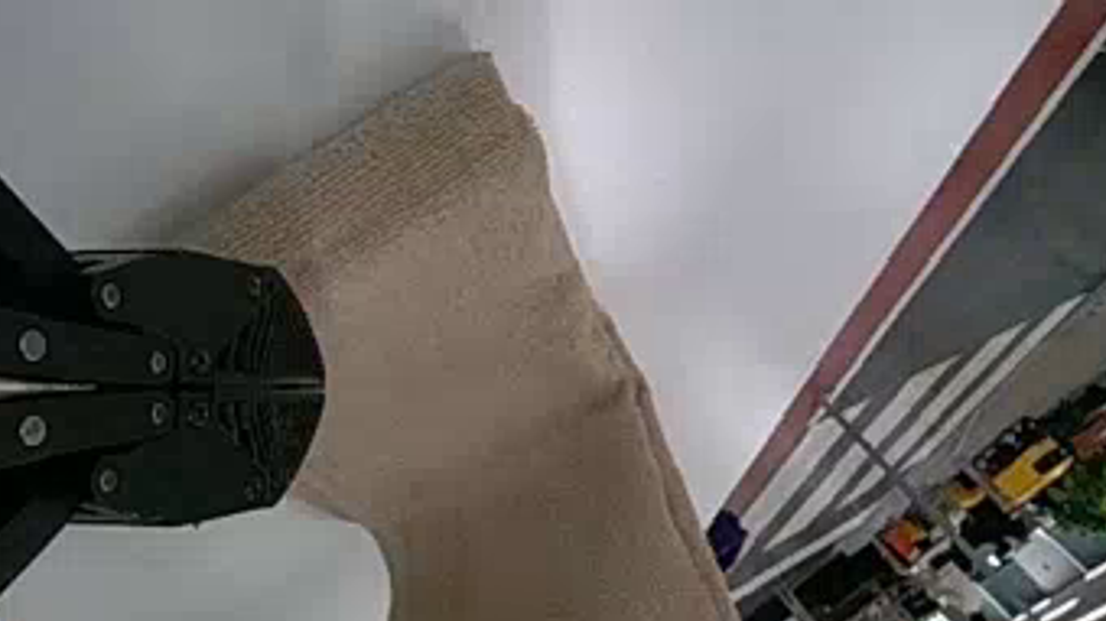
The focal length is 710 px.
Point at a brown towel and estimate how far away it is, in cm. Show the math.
Pixel: (489, 453)
Endpoints: (323, 506), (645, 392)
Apparent span = √((645 − 323)² + (506 − 392)²) = 342 px
Actual span ≈ 16.3 cm
Depth = focal length × actual span / apparent span = 710 × 16.3 / 342 = 33.8 cm
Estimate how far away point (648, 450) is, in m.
0.34
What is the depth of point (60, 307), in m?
0.12
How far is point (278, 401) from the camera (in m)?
0.17
